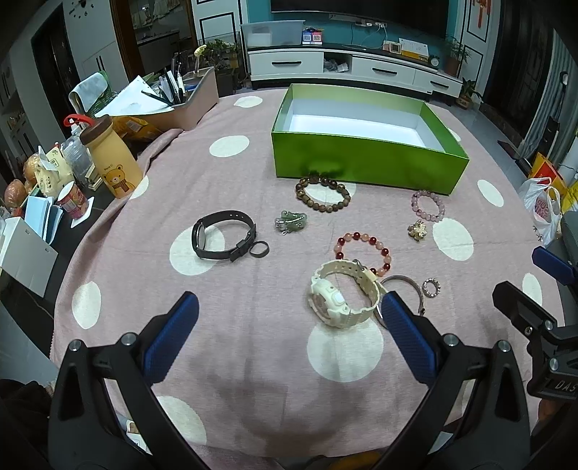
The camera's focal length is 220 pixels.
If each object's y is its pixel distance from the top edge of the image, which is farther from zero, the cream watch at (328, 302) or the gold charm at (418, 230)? the cream watch
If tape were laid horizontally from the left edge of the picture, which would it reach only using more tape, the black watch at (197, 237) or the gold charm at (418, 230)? the gold charm
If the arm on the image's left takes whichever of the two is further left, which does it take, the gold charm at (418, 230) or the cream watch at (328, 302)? the cream watch
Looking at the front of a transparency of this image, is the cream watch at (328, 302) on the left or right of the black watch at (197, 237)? right
